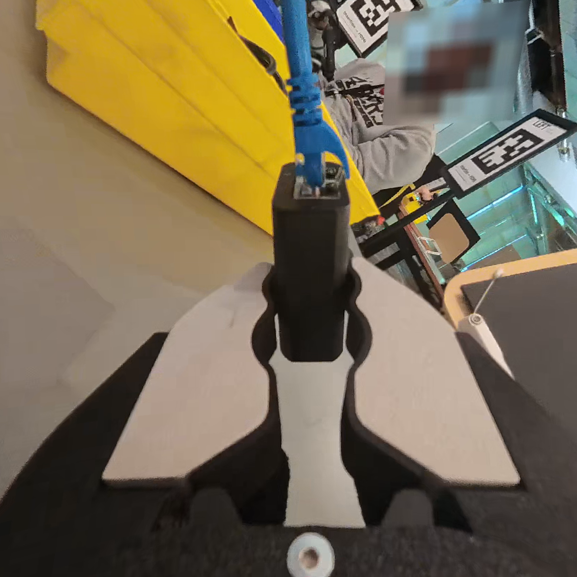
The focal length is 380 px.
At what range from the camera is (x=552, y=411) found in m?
0.329

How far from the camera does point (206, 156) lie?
0.296m

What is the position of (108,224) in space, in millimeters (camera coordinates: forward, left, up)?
(221, 98, 35)

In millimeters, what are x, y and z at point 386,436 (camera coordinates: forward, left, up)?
(67, -18, -27)

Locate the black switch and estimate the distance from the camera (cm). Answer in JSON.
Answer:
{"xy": [310, 258], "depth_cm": 10.4}

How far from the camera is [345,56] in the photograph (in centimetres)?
338.8

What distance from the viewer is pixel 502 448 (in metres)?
0.064

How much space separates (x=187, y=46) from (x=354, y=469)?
0.782ft

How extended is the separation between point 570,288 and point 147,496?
48.8cm

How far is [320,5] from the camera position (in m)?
1.297

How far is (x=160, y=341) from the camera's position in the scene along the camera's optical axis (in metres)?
0.093

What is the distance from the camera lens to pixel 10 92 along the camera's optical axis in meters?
0.212

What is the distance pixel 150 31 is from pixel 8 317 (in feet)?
0.541

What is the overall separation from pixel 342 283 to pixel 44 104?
0.717 ft

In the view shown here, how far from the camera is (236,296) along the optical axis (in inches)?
4.23
